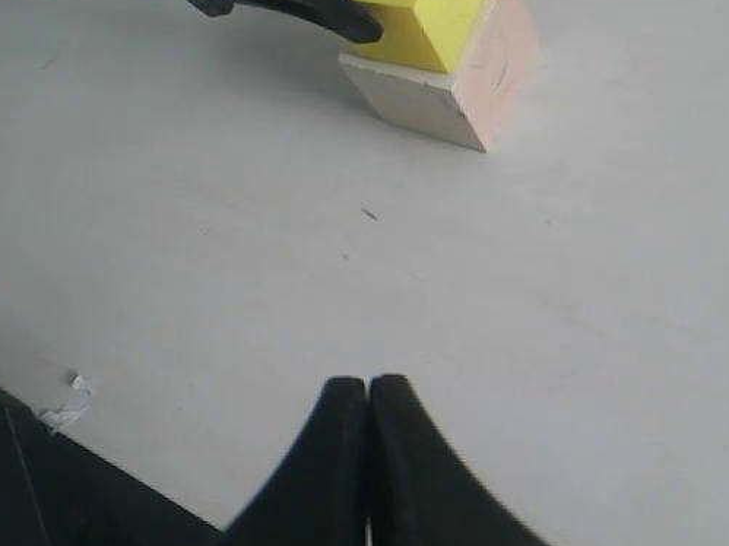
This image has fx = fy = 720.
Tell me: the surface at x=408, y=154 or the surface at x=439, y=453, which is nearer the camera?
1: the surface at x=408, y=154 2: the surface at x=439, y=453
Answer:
2
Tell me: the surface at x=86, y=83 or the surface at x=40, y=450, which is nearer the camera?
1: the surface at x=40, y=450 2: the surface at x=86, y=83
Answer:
1
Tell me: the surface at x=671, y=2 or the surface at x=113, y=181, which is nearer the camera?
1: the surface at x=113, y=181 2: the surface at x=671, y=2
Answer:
2
